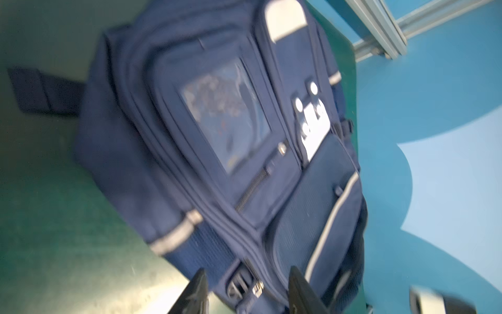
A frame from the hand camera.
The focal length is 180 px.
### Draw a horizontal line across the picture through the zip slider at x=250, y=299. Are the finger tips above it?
Yes.

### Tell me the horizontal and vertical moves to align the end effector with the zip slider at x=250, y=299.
0.1 centimetres right, then 12.0 centimetres down.

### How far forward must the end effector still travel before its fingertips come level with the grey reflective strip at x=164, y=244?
3.1 centimetres.

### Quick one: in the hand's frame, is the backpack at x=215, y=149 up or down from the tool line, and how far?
2.9 centimetres up.

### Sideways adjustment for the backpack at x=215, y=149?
2.9 centimetres left.

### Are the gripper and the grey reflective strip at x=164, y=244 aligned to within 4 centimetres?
No.

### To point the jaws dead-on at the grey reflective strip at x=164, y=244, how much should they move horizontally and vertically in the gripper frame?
6.4 centimetres left, then 2.4 centimetres down.

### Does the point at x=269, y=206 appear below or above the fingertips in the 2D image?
Above.

